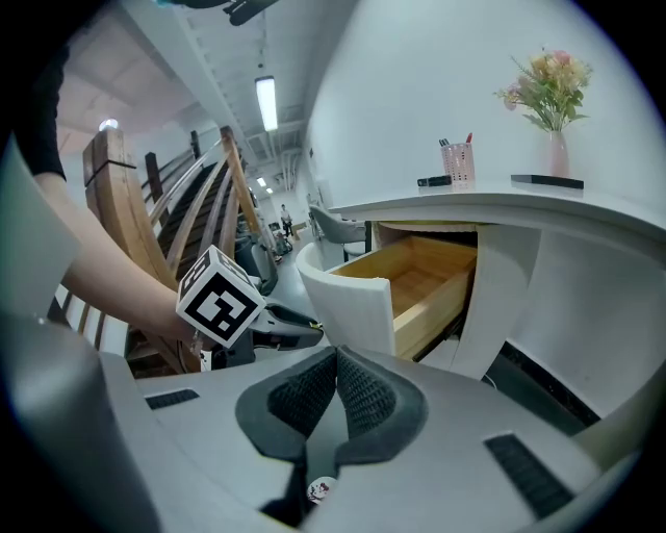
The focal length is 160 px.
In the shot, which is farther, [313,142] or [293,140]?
[293,140]

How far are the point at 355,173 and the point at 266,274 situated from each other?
1559 mm

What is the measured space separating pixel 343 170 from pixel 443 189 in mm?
1741

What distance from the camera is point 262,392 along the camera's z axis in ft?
0.158

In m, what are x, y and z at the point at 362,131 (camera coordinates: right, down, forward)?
(0.207, -1.076, 1.028)

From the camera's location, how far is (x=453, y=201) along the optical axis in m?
0.108

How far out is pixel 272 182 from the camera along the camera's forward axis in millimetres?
3825

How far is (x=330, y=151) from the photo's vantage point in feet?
5.963

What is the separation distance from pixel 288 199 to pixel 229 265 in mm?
4504

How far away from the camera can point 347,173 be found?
5.352ft

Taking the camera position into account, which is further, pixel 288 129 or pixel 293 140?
pixel 293 140

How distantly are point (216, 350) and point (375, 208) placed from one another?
0.265 m

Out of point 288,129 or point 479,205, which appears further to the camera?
point 288,129

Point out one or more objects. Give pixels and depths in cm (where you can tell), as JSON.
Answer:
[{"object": "vase", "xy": [560, 153]}, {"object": "pen cup", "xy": [457, 161], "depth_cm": 30.8}, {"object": "wooden staircase", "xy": [156, 198]}]

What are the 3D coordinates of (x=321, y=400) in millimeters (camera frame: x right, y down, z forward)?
(-9, 80, 77)

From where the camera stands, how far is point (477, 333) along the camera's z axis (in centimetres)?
23.8

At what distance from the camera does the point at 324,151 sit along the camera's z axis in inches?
80.16

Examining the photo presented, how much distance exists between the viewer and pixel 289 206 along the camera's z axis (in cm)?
411.3
